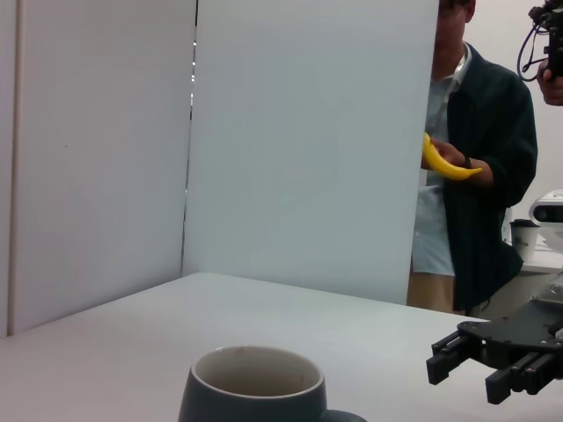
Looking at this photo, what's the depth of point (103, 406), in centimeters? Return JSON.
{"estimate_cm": 45.1}
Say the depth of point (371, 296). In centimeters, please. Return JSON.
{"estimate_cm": 93.3}
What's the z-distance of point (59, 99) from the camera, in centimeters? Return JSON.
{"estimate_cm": 65.3}
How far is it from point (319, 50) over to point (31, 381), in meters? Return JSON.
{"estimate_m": 0.683}
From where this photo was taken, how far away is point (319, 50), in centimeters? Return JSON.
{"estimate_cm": 92.7}
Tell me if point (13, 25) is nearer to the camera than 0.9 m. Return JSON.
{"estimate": true}
